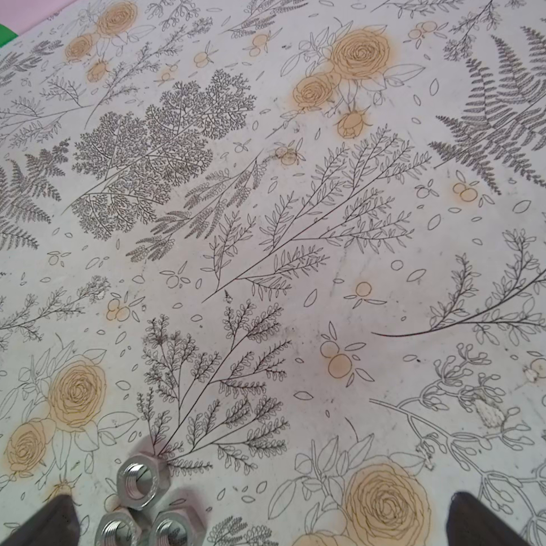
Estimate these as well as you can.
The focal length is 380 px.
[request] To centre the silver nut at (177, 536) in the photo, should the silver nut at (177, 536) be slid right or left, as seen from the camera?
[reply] Right.
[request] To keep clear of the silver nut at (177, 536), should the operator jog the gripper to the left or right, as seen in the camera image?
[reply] Right.
